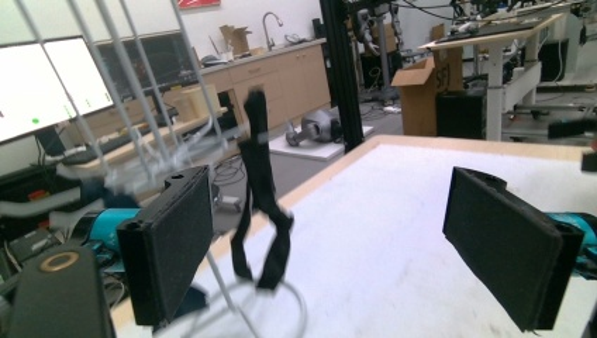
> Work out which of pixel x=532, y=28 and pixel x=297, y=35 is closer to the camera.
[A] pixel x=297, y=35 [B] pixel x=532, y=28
B
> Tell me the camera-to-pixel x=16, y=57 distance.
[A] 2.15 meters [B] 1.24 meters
B
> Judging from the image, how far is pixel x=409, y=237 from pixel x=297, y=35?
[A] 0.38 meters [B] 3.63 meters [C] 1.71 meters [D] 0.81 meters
B
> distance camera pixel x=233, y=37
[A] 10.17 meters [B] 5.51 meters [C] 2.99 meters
C
